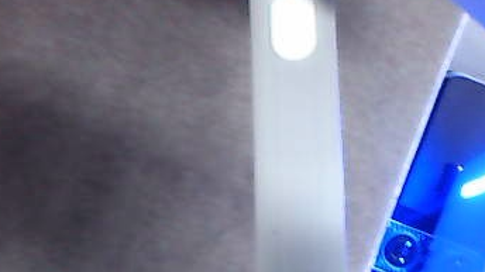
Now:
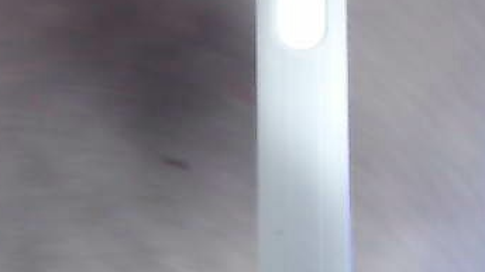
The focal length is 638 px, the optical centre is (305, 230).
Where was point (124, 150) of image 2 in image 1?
out of view
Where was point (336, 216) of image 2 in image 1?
moved
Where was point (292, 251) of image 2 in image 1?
moved
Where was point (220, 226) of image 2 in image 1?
out of view
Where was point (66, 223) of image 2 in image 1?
out of view
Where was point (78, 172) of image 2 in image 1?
out of view
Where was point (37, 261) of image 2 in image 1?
out of view
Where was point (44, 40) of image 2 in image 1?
out of view
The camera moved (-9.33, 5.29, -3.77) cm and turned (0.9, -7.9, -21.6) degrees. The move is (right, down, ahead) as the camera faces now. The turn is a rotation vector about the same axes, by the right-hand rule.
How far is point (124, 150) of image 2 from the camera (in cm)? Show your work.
Same point in image 1: out of view, so can't triangulate
Estimated depth ≈ 28.3 cm
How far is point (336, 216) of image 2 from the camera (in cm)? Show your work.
Same point in image 1: it moved, so can't triangulate
Estimated depth ≈ 11.6 cm
